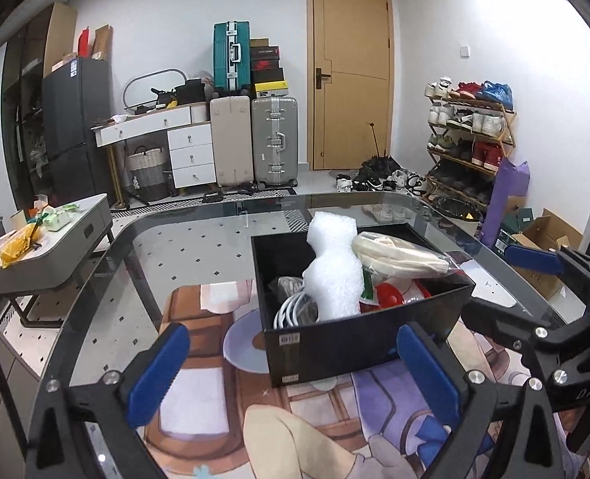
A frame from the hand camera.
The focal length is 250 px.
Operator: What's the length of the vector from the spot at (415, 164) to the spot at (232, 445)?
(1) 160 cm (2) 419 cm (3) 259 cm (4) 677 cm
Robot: 3
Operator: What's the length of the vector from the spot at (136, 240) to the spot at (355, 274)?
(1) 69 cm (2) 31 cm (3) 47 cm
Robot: 3
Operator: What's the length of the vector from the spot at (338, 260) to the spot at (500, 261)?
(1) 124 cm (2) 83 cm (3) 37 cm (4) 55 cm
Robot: 3
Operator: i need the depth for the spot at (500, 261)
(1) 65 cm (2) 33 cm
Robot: 2
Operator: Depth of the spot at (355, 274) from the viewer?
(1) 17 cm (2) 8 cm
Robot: 1
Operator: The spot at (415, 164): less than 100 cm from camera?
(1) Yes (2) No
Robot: 2
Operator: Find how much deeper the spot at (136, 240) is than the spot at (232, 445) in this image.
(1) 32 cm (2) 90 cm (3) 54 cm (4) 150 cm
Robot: 1
